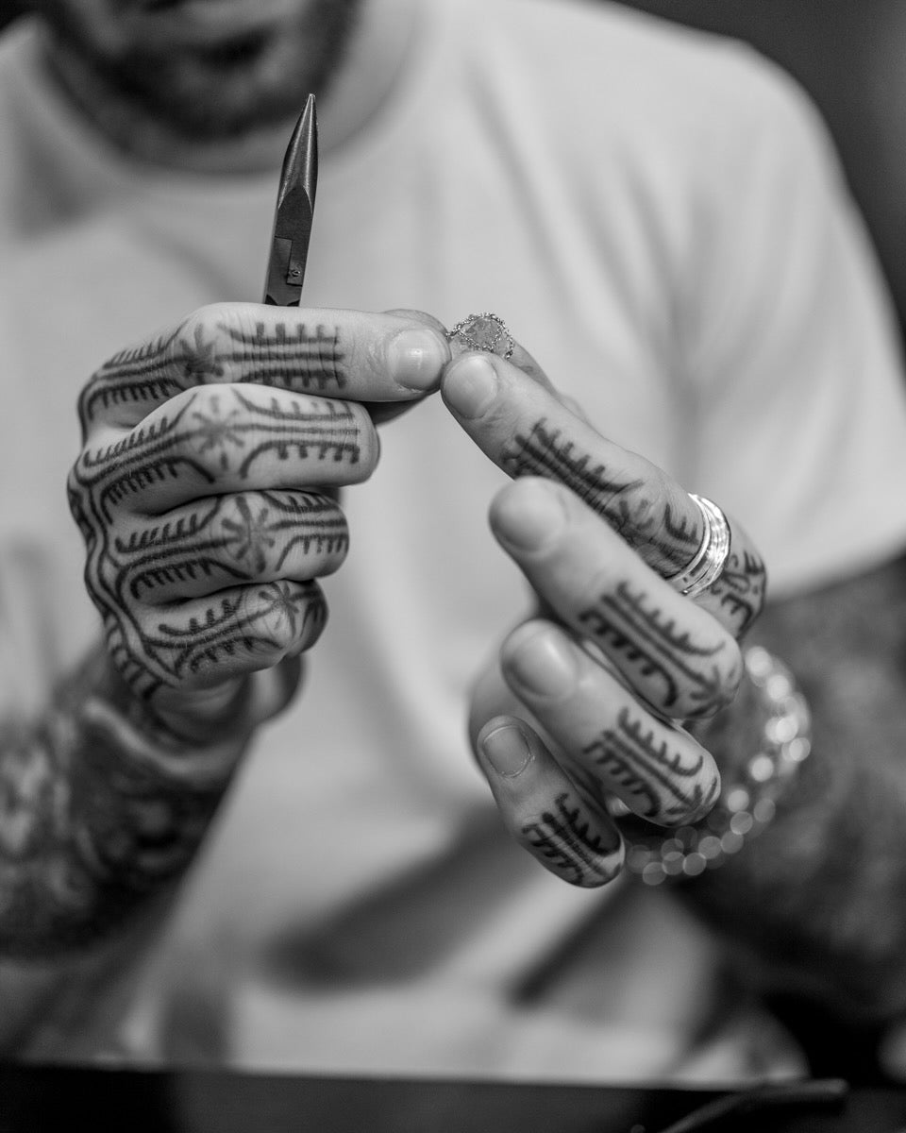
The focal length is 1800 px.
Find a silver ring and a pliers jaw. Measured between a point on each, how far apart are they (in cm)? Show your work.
Silver ring: at (706, 551), depth ≈ 38.1 cm
Pliers jaw: at (293, 211), depth ≈ 36.7 cm
Gap across the image ≈ 11.0 cm
Depth gap = 38.1 − 36.7 = 1.4 cm
Distance = √(gap across the image² + depth gap²) = √(11.0² + 1.4²) = 11.1 cm
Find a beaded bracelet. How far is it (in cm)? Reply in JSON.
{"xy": [737, 795], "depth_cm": 50.8}
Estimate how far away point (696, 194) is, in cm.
61.3
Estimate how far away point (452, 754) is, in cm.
58.7
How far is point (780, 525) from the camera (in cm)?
60.5
